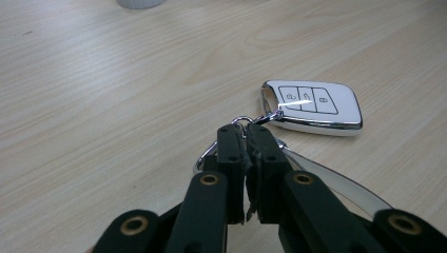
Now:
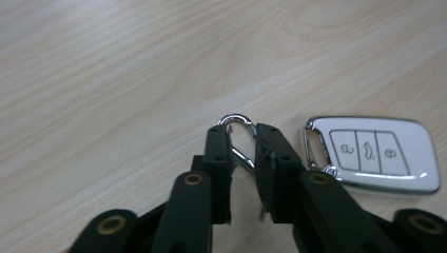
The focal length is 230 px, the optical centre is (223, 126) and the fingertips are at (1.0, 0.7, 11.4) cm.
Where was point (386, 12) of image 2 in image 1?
[318, 31]
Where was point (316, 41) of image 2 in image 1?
[269, 49]
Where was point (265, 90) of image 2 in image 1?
[233, 77]
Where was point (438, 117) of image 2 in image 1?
[362, 89]
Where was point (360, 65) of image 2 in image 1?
[303, 61]
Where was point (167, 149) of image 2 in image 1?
[158, 114]
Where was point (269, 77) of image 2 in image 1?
[235, 70]
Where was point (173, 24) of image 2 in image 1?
[165, 43]
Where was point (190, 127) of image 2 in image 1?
[176, 101]
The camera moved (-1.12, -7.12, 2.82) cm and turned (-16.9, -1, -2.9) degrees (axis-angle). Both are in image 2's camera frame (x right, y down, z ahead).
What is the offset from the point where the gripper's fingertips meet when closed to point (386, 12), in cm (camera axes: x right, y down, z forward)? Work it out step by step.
Same point in image 1: (318, 31)
Lens distortion: small
Without the rotation = (318, 31) rotated by (16.9, 1, 2.9) degrees = (349, -57)
Shift in y = -57 - 12 = -69 px
Pixels from centre = -57 - 126 = -183 px
Depth = (focal length * move down - pixels from centre * move ahead) / shift = (230 * (-7.12) - (-183) * 2.82) / (-69) = (-1637.6 - (-516.06)) / (-69) = -1121.54 / (-69) = 16.3 cm
Right of the camera: about 11.7 cm
Down from the camera: about -8.3 cm
From the fingertips = (right, down, depth) - fingertips = (11.7, -8.3, 16.3) - (1.0, 0.7, 11.4) = (10.7, -9.0, 4.9) cm
Would closing now pinch that exact spot? no
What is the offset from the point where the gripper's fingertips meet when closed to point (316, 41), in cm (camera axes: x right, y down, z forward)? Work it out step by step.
Same point in image 1: (269, 49)
Lens distortion: small
Without the rotation = (269, 49) rotated by (16.9, 1, 2.9) degrees = (287, -35)
Shift in y = -35 - 41 = -76 px
Pixels from centre = -35 - 126 = -161 px
Depth = (focal length * move down - pixels from centre * move ahead) / shift = (230 * (-7.12) - (-161) * 2.82) / (-76) = (-1637.6 - (-454.02)) / (-76) = -1183.58 / (-76) = 15.6 cm
Right of the camera = (x - centre x) * depth / focal length = (316 - 223) * 15.6 / 230 = 6.3 cm
Down from the camera = (y - centre y) * depth / focal length = (41 - 126) * 15.6 / 230 = -5.8 cm
From the fingertips = (right, down, depth) - fingertips = (6.3, -5.8, 15.6) - (1.0, 0.7, 11.4) = (5.3, -6.5, 4.2) cm
Would closing now pinch that exact spot? no
